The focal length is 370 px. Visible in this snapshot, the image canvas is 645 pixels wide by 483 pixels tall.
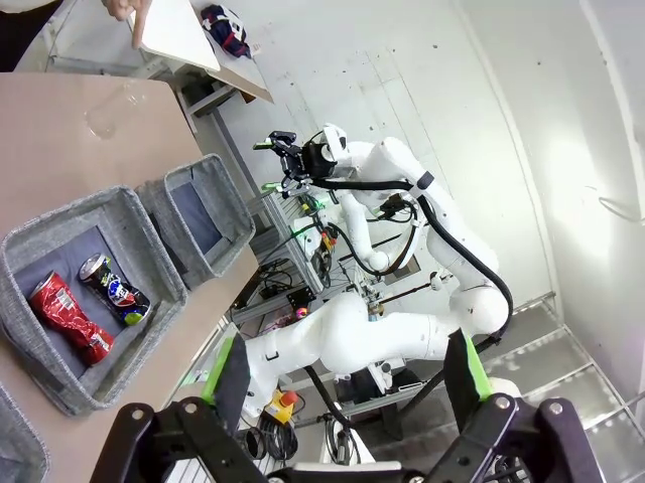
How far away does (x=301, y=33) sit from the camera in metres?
3.087

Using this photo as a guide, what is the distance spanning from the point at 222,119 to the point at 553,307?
13.819ft

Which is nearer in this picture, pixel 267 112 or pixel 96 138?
pixel 96 138

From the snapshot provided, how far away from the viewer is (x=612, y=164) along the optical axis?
5.816 ft

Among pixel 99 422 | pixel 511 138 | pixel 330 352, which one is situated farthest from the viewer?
pixel 511 138

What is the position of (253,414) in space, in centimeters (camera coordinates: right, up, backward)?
(-19.7, -45.1, -90.3)

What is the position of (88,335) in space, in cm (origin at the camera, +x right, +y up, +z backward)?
(-29.2, -10.8, -37.2)

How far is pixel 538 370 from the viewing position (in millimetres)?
2968

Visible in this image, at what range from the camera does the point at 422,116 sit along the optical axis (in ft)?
10.707

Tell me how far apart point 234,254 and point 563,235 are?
3.334 meters

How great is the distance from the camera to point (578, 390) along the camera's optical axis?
8.079 feet

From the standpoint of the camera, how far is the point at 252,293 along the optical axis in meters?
2.449

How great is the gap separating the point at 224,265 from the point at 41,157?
415 millimetres

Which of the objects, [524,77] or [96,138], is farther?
[524,77]

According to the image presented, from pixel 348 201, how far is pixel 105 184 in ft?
4.606

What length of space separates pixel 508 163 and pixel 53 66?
3.843 metres

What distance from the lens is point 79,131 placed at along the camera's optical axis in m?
0.521

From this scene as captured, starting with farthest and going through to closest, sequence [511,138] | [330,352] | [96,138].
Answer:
1. [511,138]
2. [330,352]
3. [96,138]

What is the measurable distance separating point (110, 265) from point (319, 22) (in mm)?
3387

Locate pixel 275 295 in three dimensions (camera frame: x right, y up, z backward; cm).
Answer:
(-33.2, -31.4, -236.0)

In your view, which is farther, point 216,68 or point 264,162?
point 264,162

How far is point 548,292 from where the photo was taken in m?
3.709

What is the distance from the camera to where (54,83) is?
1.566ft
